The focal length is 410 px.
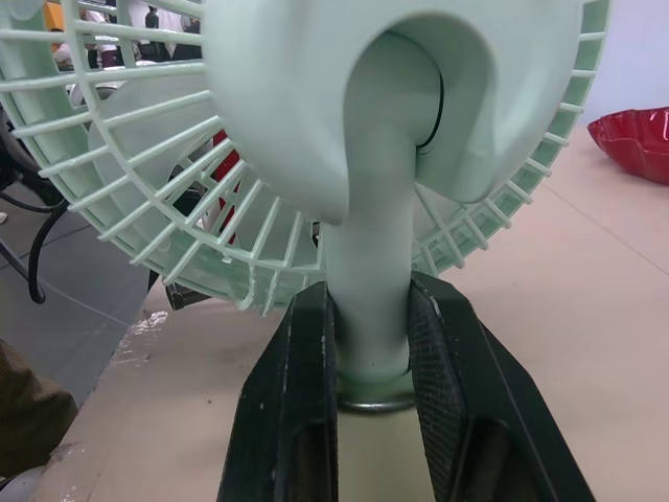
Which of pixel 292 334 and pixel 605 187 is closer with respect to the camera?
pixel 292 334

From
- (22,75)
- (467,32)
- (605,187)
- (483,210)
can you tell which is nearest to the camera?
(467,32)

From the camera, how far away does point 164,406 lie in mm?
219

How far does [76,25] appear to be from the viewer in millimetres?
77

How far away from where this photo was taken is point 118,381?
0.783ft

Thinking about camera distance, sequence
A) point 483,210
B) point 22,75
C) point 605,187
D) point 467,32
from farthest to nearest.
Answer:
point 605,187 > point 483,210 > point 22,75 > point 467,32

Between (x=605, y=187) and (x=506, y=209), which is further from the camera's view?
(x=605, y=187)

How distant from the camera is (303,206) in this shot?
62 millimetres

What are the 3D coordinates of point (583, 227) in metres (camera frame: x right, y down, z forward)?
(0.216, -0.021, 0.356)

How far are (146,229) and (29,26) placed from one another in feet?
0.162

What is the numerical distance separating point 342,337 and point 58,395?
36.58 inches

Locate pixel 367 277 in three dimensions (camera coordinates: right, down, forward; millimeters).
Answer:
(6, 5, 80)

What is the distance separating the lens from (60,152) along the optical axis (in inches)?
3.57

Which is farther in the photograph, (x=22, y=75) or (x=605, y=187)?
(x=605, y=187)

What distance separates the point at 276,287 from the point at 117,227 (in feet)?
0.130

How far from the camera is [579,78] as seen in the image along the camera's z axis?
0.104 metres

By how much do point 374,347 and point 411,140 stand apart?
4.5 cm

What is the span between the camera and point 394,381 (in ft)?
0.315

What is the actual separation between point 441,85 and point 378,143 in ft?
0.044

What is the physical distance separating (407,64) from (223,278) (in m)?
0.068

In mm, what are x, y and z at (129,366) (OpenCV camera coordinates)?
(-128, 70, 250)

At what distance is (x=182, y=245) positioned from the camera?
0.098m

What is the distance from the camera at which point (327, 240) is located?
0.259ft
